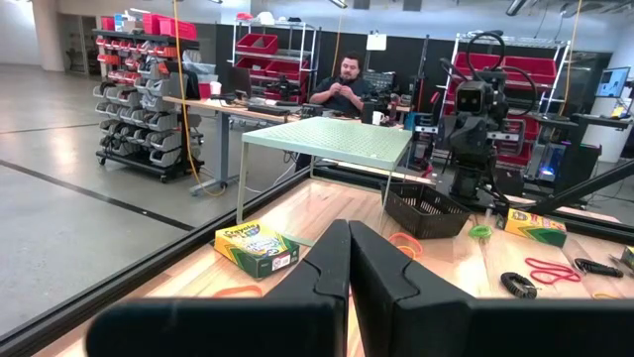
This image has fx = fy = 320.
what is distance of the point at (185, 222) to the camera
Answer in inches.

87.5 inches

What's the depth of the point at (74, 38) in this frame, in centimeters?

516.4 centimeters

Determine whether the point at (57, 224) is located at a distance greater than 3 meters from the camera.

nope

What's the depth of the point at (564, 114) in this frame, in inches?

133.7 inches

